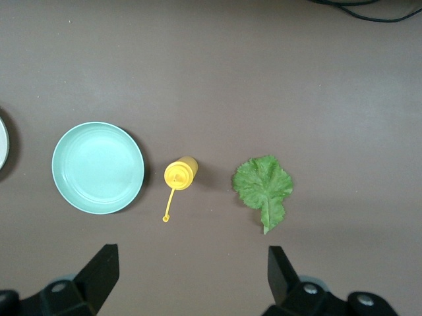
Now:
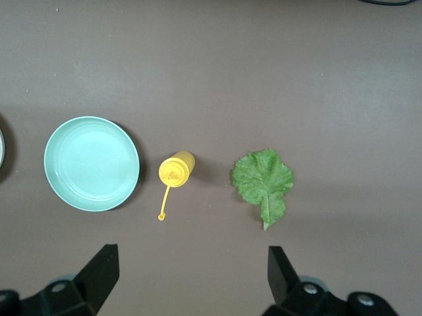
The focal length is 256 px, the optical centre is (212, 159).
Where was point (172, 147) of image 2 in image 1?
[176, 153]
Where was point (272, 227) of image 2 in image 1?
[272, 231]
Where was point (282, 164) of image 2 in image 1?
[282, 170]
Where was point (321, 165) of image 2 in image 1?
[319, 171]
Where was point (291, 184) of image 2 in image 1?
[291, 190]
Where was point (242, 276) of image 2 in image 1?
[242, 279]
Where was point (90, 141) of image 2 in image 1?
[96, 146]
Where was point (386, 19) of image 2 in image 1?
[380, 34]
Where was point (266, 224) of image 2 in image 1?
[266, 228]
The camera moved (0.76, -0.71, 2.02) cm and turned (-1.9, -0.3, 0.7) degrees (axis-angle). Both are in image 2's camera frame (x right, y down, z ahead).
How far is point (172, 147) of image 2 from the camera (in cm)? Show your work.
In image 1: (176, 153)
Lens distortion: small
Corrected for the turn = (176, 153) rotated by (1.9, 0.3, -0.7) degrees = (177, 145)
Shift in x = 177 − 172 = 5 px, too small to triangulate
Depth by eye ≈ 53.7 cm
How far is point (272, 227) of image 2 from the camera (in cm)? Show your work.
In image 1: (272, 231)
Lens distortion: small
Corrected for the turn = (272, 231) rotated by (1.9, 0.3, -0.7) degrees = (274, 221)
Shift in y = 221 − 227 = -6 px, too small to triangulate
Depth by eye ≈ 55.5 cm
